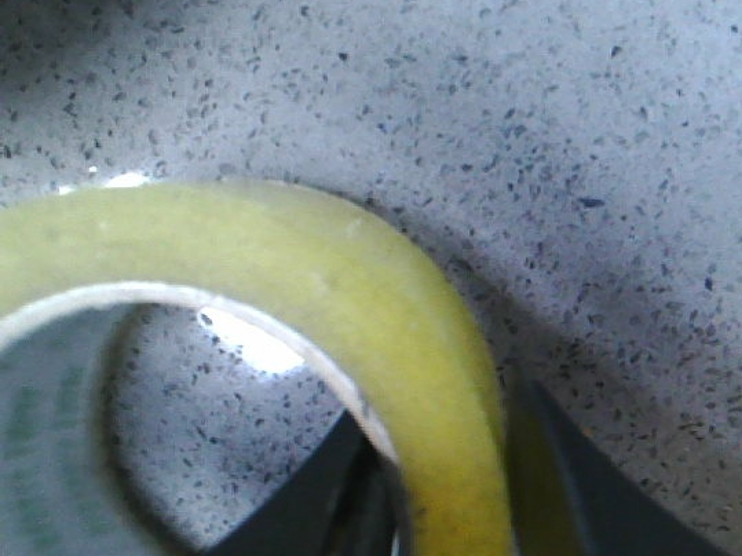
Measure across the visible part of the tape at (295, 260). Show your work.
Actual size ≈ 7.4 cm
Edges: (47, 198), (503, 471)
Apparent size = √((503 − 47)² + (471 − 198)²) = 531 px
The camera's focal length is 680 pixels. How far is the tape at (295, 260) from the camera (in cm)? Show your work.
Depth = focal length × actual size ÷ apparent size = 680 × 7.4 ÷ 531 = 9.5 cm
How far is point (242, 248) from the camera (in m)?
0.092
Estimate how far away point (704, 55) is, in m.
0.170
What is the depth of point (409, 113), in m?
0.166
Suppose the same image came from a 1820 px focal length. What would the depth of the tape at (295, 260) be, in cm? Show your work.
Depth = focal length × actual size ÷ apparent size = 1820 × 7.4 ÷ 531 = 25.4 cm
